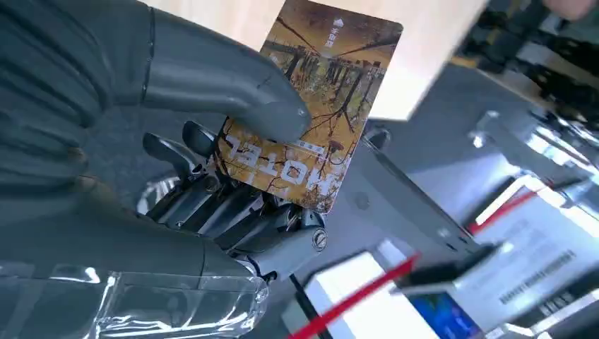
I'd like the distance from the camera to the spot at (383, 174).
146.5 centimetres
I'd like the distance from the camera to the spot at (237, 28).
31.0 centimetres
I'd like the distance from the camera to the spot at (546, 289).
499.1 centimetres
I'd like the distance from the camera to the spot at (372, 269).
345.1 centimetres
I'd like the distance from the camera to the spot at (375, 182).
140.6 centimetres
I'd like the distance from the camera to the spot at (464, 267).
108.8 centimetres
